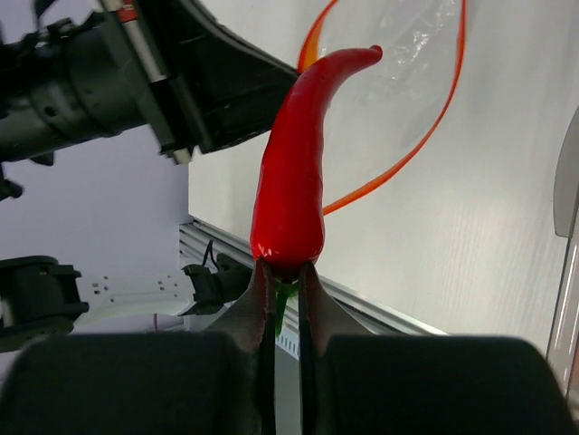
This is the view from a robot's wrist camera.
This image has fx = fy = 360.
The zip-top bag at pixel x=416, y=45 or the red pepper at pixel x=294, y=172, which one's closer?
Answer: The red pepper.
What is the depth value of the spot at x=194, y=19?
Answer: 0.177m.
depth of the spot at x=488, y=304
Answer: 0.373m.
